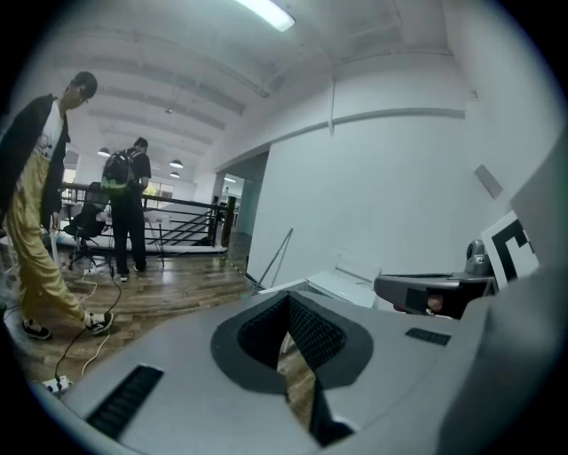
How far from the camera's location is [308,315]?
0.078 meters

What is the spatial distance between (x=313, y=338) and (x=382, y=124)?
1453 millimetres

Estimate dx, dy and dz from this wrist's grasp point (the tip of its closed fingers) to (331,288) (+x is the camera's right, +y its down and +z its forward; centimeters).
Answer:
(27.7, 33.7, 66.3)

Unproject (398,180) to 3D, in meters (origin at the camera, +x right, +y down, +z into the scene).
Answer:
(0.809, -0.326, 0.776)

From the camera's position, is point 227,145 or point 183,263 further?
point 227,145

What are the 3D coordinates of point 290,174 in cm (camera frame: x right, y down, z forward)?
(5.7, -60.5, 151.8)

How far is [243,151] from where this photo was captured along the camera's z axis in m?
2.365

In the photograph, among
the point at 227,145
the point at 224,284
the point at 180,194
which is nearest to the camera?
the point at 224,284

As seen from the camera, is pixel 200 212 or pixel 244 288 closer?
pixel 244 288

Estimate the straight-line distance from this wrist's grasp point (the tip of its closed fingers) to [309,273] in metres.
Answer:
1.205

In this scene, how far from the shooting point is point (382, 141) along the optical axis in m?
0.843

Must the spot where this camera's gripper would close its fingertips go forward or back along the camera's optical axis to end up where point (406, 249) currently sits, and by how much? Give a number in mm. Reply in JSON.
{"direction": "forward", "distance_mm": 600}

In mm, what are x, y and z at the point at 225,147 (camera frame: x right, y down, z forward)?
(-1635, -2132, 3186)

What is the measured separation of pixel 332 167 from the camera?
1.158 meters

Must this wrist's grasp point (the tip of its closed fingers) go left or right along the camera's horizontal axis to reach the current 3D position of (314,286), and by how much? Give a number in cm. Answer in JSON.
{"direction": "right", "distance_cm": 17.6}

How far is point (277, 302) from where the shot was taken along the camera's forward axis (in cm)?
8.9

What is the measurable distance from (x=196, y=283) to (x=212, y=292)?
0.939 feet

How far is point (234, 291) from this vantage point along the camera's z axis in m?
1.578

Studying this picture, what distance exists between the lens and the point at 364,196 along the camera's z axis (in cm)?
94.8

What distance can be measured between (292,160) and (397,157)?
1.098m

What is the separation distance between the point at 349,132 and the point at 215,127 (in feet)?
13.730

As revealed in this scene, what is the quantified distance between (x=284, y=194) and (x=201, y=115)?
3.939 metres

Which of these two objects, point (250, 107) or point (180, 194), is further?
point (180, 194)

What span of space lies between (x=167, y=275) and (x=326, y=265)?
199.6 cm

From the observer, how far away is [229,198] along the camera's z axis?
2.745m

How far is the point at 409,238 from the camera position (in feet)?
2.312

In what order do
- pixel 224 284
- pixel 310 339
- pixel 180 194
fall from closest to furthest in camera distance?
1. pixel 310 339
2. pixel 224 284
3. pixel 180 194
